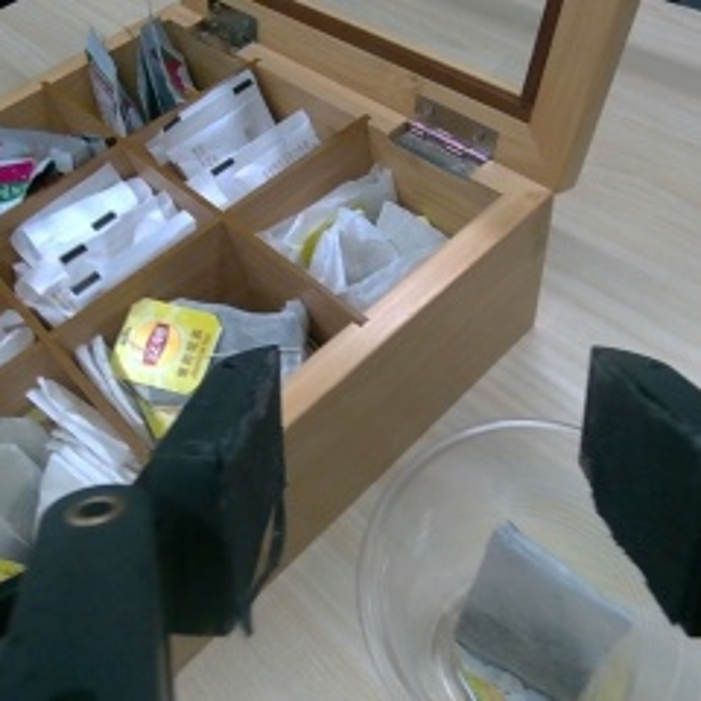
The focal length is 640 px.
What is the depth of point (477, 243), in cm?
20.1
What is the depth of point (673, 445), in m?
0.075
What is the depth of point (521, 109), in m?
0.210
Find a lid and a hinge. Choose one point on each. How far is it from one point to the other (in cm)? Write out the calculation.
Lid: pixel (500, 65), depth ≈ 22.2 cm
Hinge: pixel (442, 135), depth ≈ 23.4 cm
Difference in the image plane ≈ 2.8 cm
Depth difference = 23.4 - 22.2 = 1.2 cm
Total distance = √(difference in the image plane² + depth difference²) = √(2.8² + 1.2²) = 3.0 cm
